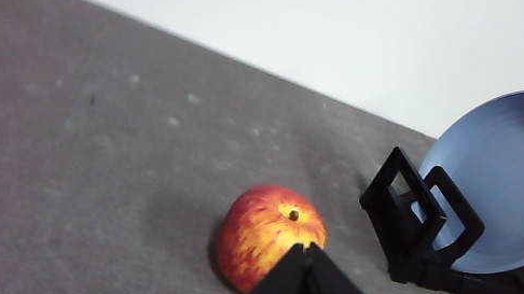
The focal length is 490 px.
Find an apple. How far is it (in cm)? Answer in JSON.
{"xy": [267, 235], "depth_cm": 31.6}
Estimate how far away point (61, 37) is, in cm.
54.4
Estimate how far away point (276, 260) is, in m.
0.316
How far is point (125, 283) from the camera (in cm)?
30.5
